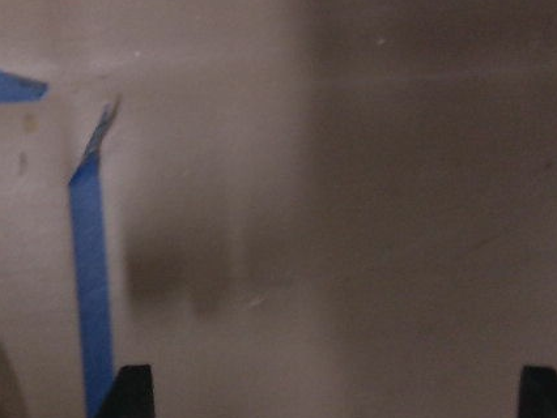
the spot at (94, 126) depth from viewpoint: 18.5 cm
straight-line distance the spot at (293, 380) to the spot at (46, 359): 7.9 cm
distance camera to the spot at (357, 412): 20.8 cm
the spot at (39, 15) z-depth: 17.9 cm
the spot at (398, 361) depth from viewpoint: 20.6 cm
